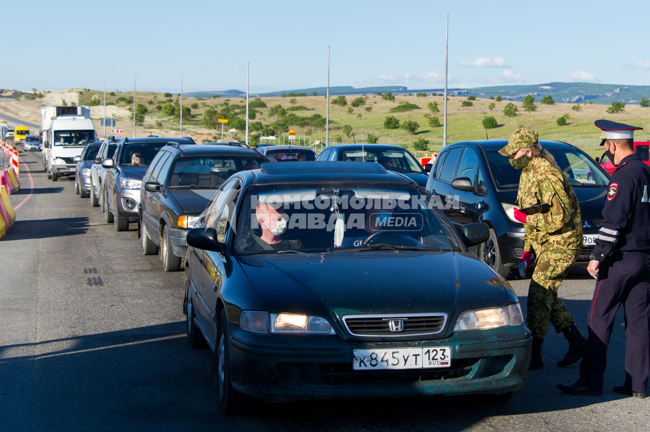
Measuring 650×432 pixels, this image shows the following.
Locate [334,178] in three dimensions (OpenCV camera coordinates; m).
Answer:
(0.07, -0.27, 5.78)

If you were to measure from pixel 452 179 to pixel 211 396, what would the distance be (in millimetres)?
6919

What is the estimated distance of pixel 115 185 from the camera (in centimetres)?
1520

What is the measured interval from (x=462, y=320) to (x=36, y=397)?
2855mm

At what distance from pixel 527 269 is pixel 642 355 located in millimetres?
1166

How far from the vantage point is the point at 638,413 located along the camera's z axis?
4.96 meters

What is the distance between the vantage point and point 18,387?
549 cm

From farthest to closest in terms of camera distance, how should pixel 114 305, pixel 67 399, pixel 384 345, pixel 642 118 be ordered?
pixel 642 118
pixel 114 305
pixel 67 399
pixel 384 345

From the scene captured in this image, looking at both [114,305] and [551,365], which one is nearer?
[551,365]

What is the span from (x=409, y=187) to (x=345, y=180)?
50 centimetres

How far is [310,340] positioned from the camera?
4.33 metres

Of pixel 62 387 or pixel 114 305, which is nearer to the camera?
pixel 62 387

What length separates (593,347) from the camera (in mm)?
5296

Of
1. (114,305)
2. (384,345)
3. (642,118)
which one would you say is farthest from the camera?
(642,118)

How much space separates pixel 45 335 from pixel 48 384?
5.34 ft

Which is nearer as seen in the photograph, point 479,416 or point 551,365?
point 479,416

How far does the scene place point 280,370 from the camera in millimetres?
4370

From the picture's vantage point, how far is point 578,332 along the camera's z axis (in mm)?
6054

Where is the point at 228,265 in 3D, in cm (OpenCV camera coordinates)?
(-63, 32, 520)

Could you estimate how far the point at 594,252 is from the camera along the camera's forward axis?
17.0 ft

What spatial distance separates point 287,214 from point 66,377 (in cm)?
201

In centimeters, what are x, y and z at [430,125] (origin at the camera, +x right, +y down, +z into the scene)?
(1064, -913, 7992)

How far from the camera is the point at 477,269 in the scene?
506 cm
